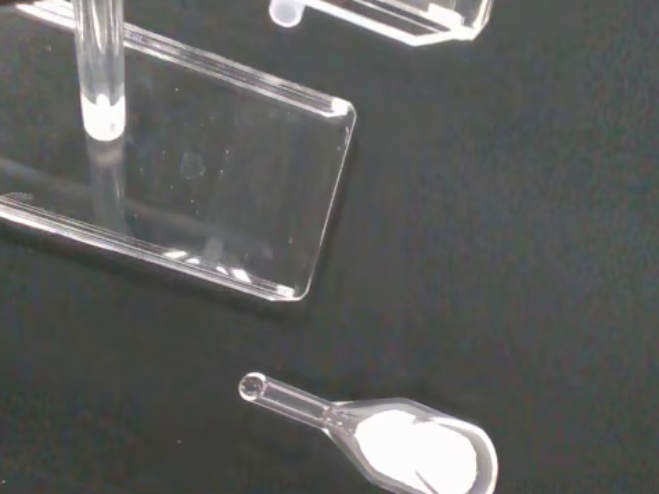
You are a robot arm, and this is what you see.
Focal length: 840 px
[request] Depth to the surface at (202,285), please. Give it in cm. Use a full sentence.
[reply] The distance from the camera to the surface at (202,285) comes out to 34.3 cm.
[request] Say the depth of the surface at (382,136). Give it in cm. Use a full sentence.
[reply] The distance from the camera to the surface at (382,136) is 38.5 cm.
[request] Which one's nearer, the surface at (90,217) or the surface at (637,65)? Use a full sentence.
[reply] When the surface at (90,217) and the surface at (637,65) are compared by distance to the camera, the closer is the surface at (90,217).
